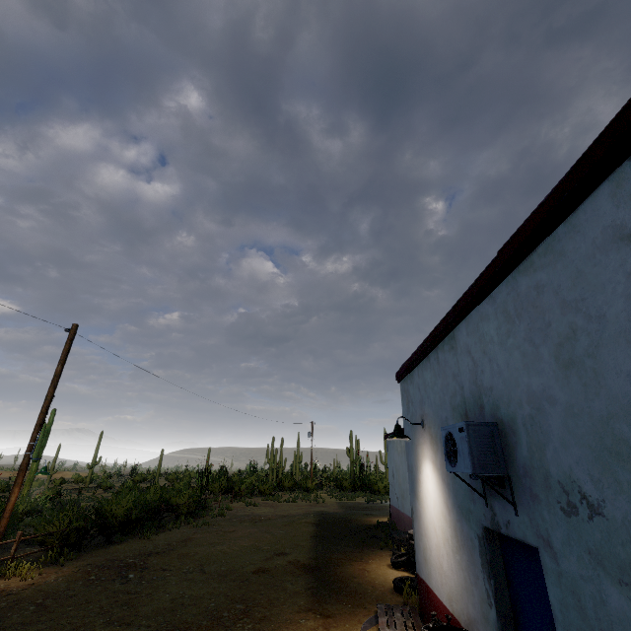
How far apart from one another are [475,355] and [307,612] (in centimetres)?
657

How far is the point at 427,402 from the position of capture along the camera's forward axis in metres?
6.14

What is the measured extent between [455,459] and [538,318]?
1.94 meters

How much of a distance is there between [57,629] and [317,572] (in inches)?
233

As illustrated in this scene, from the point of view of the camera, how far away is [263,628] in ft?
19.4

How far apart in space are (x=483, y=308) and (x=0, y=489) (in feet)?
221

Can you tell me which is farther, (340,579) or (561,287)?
(340,579)

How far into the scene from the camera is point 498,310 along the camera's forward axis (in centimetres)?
368

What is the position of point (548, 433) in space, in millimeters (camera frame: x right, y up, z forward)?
(2097, -1060, 2838)

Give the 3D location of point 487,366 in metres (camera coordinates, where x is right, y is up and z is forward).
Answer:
(2.13, -0.63, 3.91)

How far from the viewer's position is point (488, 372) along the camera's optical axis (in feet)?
12.7

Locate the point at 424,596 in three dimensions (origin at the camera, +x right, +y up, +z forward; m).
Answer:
(2.13, -5.51, 6.18)

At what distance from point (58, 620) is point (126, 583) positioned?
2111mm

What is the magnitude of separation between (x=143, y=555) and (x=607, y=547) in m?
13.4

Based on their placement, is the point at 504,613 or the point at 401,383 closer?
the point at 504,613

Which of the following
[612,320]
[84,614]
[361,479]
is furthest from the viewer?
[361,479]

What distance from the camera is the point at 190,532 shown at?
46.8ft

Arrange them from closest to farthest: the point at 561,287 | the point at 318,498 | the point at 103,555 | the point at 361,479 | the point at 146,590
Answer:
the point at 561,287 < the point at 146,590 < the point at 103,555 < the point at 318,498 < the point at 361,479

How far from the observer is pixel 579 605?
2.48 metres

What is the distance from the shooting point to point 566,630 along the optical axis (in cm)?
261

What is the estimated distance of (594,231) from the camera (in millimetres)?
2385

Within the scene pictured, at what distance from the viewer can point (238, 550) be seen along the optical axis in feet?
35.9
